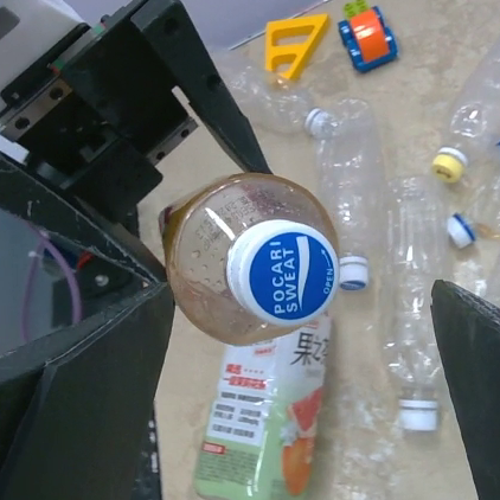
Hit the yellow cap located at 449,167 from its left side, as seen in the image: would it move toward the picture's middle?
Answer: no
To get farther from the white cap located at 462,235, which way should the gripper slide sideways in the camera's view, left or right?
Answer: left
